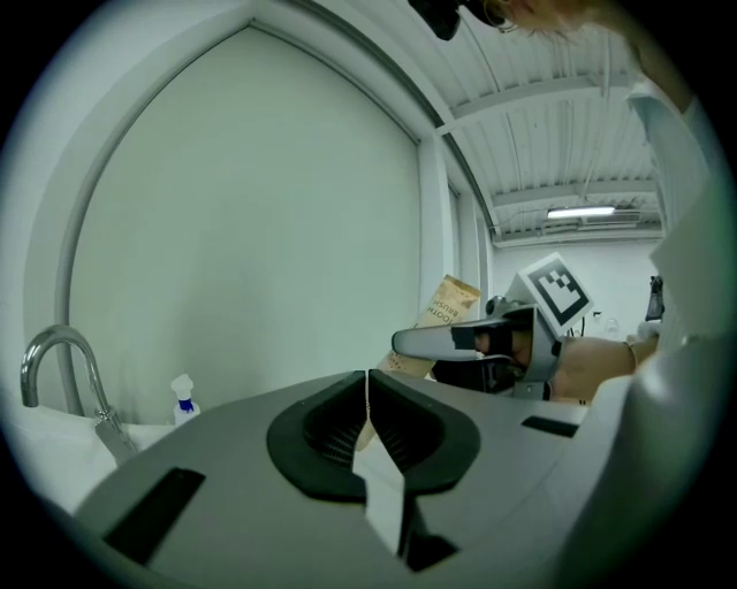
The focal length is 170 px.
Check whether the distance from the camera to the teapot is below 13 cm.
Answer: Can't see any teapot
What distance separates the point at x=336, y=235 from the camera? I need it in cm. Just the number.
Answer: 64.6
